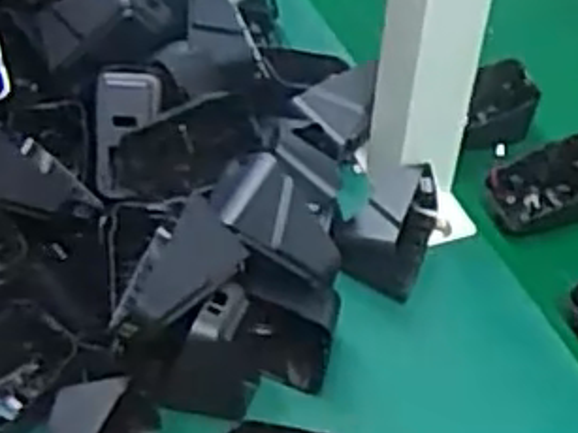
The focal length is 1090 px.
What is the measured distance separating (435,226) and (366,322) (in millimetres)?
80

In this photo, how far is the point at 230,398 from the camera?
21.16 inches

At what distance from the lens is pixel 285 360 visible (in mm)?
550

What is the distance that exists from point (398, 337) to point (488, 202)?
120mm

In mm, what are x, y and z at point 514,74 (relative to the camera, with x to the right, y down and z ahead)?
(143, -90, 691)

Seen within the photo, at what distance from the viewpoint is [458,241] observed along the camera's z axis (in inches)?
24.62

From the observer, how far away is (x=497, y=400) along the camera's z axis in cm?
53.8

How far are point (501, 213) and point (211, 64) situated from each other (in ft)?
0.62

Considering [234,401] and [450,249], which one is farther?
[450,249]

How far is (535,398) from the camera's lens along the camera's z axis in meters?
0.54

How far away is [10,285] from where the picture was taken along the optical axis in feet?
1.72

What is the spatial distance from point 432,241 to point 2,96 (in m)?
0.25

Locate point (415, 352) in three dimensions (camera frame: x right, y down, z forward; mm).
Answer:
(65, 71, 561)

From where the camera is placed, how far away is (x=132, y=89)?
580mm

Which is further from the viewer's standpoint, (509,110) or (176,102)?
(509,110)

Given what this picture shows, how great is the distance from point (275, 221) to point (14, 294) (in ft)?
0.42

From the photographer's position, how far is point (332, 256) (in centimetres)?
53.3

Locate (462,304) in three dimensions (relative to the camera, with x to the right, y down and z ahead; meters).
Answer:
(0.094, 0.047, 0.588)

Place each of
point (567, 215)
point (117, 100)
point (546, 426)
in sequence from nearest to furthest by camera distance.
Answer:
point (546, 426) → point (117, 100) → point (567, 215)

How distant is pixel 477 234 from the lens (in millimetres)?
630

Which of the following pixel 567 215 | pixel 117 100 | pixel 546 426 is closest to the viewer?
pixel 546 426

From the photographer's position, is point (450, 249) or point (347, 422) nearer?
point (347, 422)

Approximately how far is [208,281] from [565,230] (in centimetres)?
25.4
